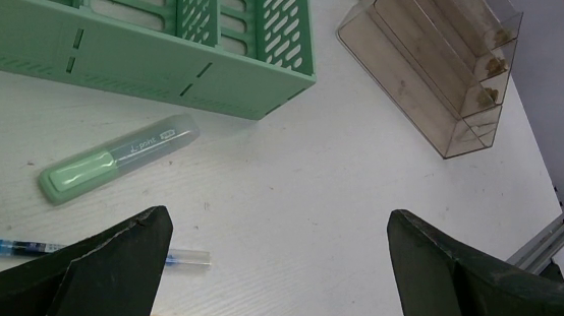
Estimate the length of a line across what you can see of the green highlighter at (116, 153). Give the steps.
True span ≈ 2.7 cm
Edges: (110, 140), (126, 174)
Span in pixels = √((126 − 110)² + (174 − 140)²) = 38 px
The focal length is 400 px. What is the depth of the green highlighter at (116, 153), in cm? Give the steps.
Depth = focal length × true span / span in pixels = 400 × 2.7 / 38 = 28.4 cm
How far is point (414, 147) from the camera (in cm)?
50.6
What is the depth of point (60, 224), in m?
0.26
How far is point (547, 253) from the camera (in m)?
0.64
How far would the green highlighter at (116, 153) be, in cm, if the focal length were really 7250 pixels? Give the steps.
Depth = focal length × true span / span in pixels = 7250 × 2.7 / 38 = 515.1 cm
